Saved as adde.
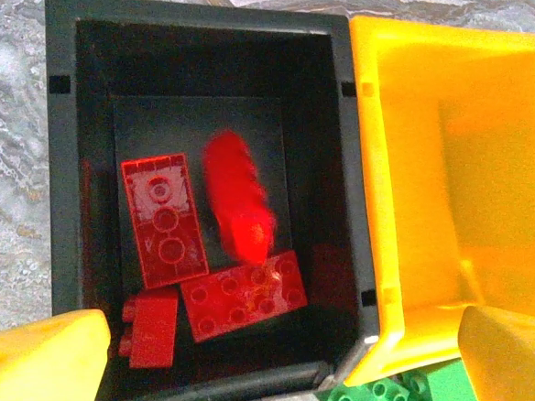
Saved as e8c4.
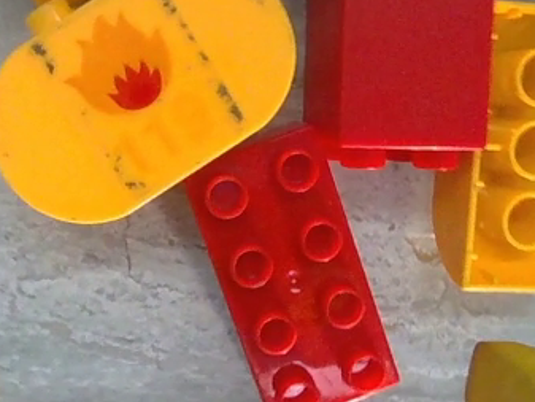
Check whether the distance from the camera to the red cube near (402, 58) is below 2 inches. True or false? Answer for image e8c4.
false
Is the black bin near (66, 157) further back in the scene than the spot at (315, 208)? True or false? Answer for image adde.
false
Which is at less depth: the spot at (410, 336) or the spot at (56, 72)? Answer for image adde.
The spot at (56, 72) is closest.
